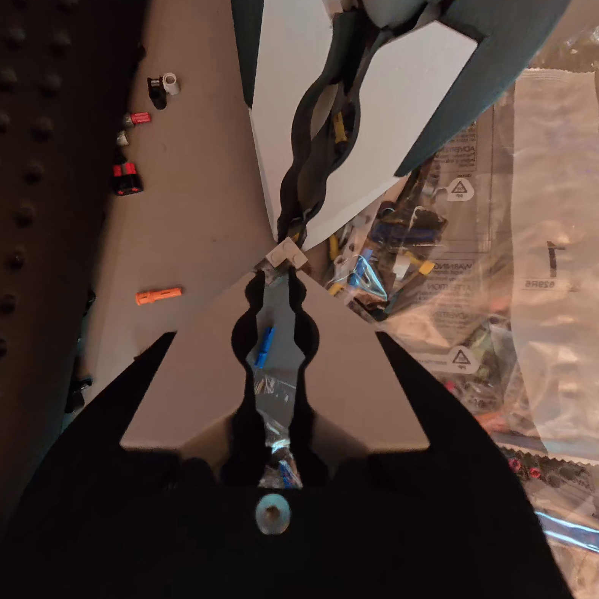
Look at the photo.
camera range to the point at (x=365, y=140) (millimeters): 111
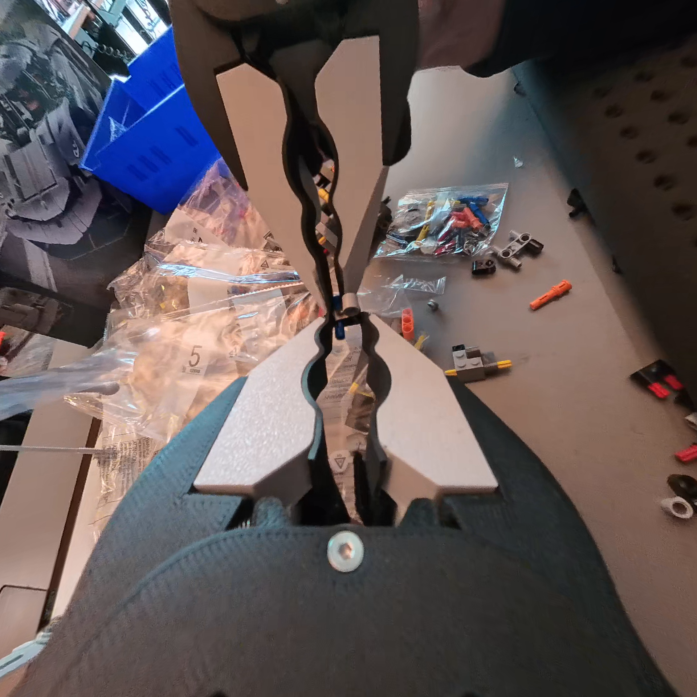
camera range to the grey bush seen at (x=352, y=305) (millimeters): 132
